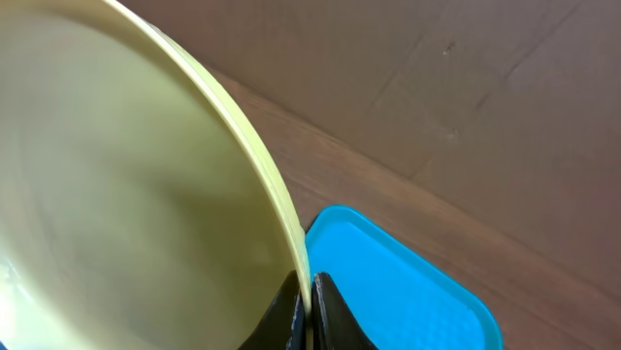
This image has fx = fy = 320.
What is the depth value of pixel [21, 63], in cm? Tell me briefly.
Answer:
Depth: 11.0 centimetres.
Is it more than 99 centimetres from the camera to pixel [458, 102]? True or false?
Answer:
false
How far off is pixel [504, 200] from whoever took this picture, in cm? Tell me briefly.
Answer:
About 58.5 centimetres from the camera.
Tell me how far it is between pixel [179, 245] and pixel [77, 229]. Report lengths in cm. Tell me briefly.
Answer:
5.1 centimetres or so.
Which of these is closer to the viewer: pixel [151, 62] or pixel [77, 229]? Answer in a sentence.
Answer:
Pixel [151, 62] is nearer.
